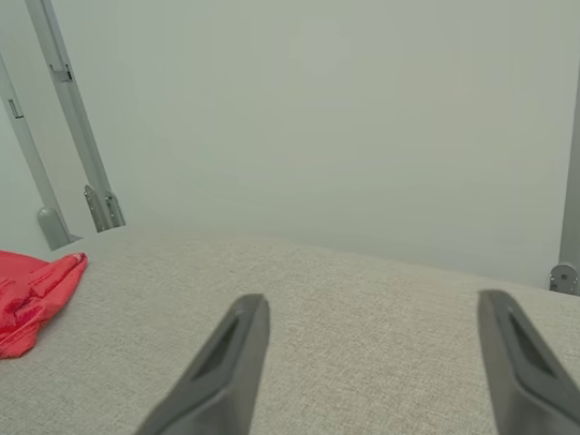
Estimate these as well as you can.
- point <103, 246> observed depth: 0.638 m.
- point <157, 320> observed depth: 0.451 m.
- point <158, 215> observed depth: 1.189 m.
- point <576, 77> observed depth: 0.595 m.
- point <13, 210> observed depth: 1.106 m.
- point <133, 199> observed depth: 1.219 m.
